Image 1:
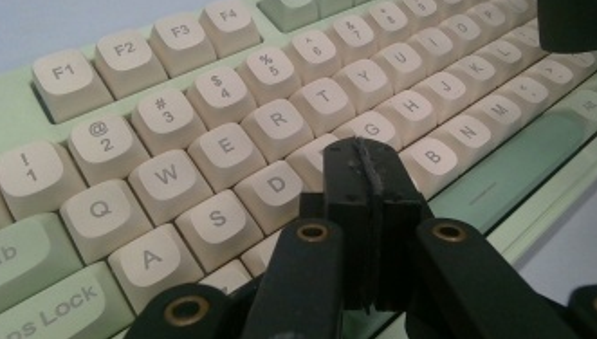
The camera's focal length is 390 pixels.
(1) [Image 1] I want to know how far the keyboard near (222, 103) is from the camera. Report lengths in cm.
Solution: Roughly 12.3 cm.
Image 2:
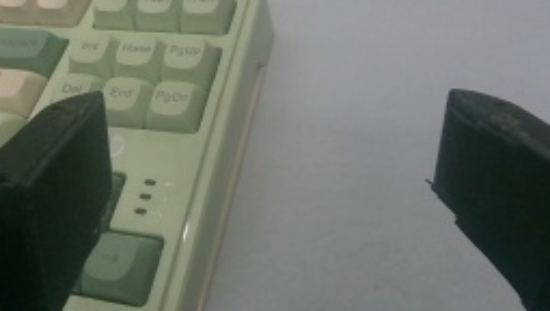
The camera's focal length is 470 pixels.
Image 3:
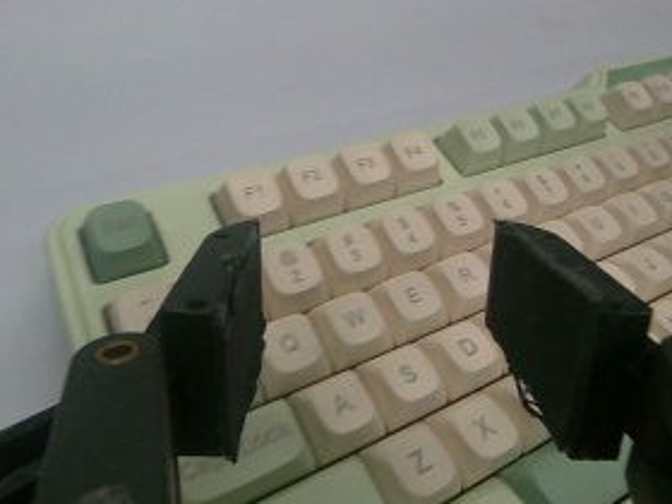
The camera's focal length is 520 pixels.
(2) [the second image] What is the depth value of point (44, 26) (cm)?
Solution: Close to 18.7 cm.
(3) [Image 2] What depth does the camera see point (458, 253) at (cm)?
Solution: 16.0 cm from the camera.
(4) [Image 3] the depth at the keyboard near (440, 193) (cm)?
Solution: Around 17.5 cm.
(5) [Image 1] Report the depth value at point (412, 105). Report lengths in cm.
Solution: Estimated at 13.4 cm.
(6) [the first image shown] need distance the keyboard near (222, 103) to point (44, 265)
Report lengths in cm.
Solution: I'd say 6.3 cm.
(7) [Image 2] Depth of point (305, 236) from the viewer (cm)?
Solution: Roughly 16.6 cm from the viewpoint.
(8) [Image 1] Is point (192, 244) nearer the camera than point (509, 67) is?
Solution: Yes.
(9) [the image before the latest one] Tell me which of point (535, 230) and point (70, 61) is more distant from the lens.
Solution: I think point (70, 61).
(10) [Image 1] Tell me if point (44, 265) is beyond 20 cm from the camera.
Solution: No.
